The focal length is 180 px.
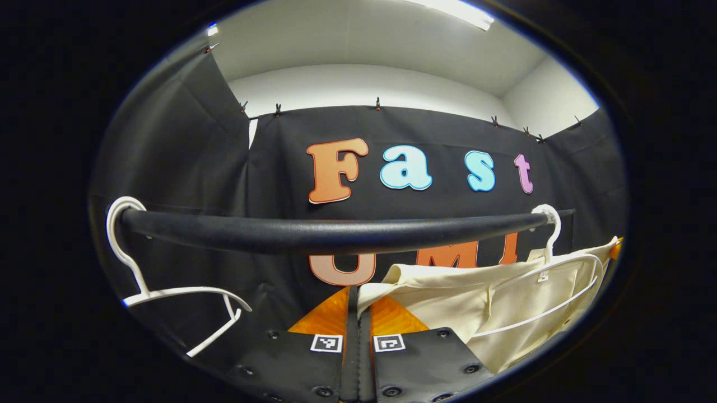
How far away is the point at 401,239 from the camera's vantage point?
0.080 m

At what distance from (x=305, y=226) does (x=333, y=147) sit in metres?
0.812

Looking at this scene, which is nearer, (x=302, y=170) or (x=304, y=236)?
(x=304, y=236)

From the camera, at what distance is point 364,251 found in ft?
0.255

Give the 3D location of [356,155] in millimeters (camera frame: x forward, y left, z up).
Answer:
(812, 6, 259)

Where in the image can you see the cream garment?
(448,291)

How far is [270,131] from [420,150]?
80.4cm

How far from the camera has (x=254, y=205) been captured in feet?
2.390

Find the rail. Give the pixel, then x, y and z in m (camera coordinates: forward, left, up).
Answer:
[325,232], at (0.073, 0.014, -0.014)

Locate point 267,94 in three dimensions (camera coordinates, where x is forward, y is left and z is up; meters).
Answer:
(0.878, 0.613, 0.839)

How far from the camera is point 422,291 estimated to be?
125mm

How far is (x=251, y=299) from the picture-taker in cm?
59.1

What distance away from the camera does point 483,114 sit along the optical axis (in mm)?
895

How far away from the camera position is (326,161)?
794mm

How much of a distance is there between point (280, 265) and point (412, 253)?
61.9 cm

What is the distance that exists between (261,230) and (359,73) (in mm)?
1405

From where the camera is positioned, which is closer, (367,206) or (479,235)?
(479,235)

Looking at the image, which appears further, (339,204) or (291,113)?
(291,113)

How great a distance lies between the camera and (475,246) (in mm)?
702
